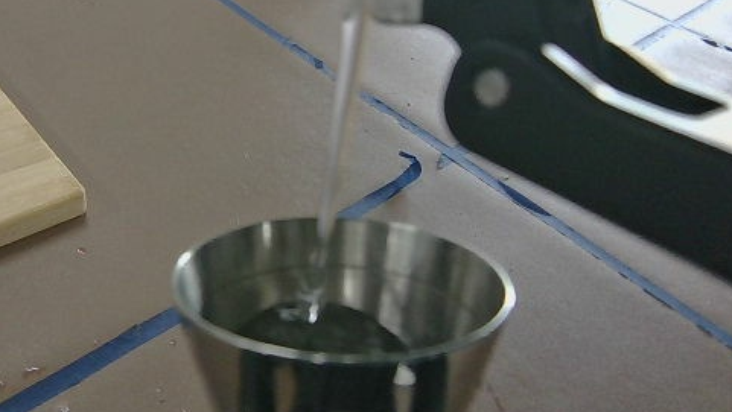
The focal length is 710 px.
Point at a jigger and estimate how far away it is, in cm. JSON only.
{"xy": [323, 405], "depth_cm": 15.2}
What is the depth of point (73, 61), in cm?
52.6
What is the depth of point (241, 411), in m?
0.160
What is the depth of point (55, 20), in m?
0.569
